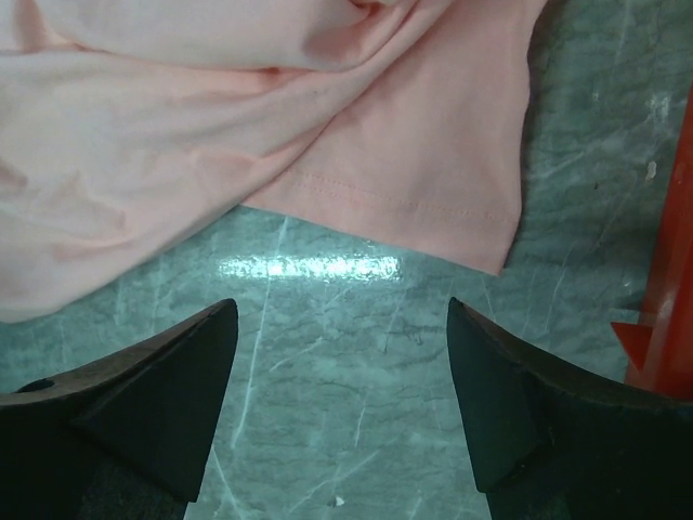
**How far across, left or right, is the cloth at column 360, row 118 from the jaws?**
0.7 cm right

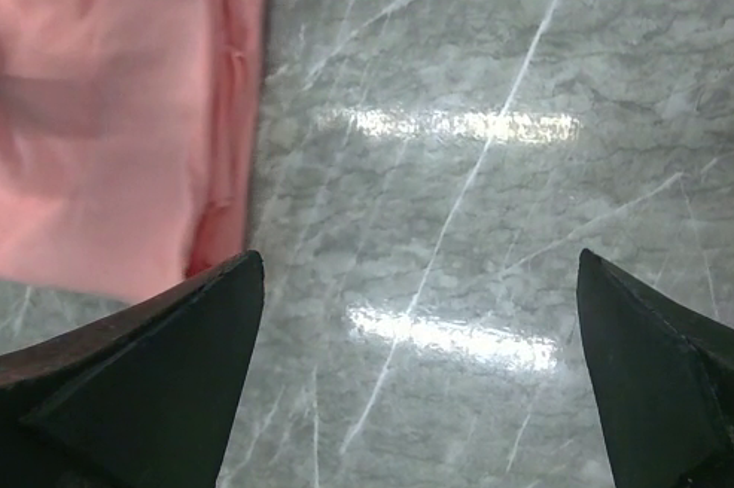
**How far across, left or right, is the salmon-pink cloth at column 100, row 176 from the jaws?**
20.5 cm left

